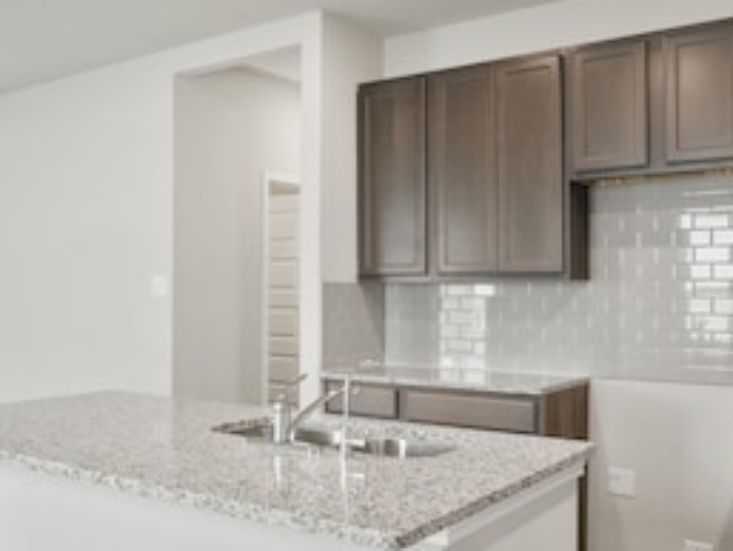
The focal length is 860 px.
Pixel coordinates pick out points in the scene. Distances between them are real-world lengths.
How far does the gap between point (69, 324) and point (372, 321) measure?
2169 mm

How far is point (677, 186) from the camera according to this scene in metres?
4.22

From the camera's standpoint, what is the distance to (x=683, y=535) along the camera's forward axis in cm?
419

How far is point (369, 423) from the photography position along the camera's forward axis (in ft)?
9.14

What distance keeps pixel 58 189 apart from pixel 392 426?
387cm

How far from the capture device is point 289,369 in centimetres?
599

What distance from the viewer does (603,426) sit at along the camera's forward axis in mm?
4382

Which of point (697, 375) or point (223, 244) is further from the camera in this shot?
point (223, 244)

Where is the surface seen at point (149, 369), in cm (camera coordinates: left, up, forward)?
(134, -58, 513)

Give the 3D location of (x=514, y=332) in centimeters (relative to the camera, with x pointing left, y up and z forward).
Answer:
(-74, -30, 462)

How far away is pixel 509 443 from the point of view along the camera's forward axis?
2.50 m

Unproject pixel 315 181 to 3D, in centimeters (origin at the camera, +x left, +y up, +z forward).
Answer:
(29, 49, 447)

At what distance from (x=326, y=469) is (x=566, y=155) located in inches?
99.7

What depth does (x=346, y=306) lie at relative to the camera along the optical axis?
4677mm

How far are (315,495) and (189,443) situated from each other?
656 mm

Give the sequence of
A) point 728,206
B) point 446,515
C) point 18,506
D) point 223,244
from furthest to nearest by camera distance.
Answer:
1. point 223,244
2. point 728,206
3. point 18,506
4. point 446,515

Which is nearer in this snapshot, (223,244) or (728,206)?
(728,206)

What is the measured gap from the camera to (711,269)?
4.15 meters

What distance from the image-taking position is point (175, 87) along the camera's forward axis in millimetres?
5062

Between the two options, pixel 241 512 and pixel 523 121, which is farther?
pixel 523 121

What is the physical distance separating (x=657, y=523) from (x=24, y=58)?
4.44 meters

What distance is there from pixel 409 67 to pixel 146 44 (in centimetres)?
155

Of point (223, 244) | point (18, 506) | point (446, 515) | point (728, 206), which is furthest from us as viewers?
point (223, 244)
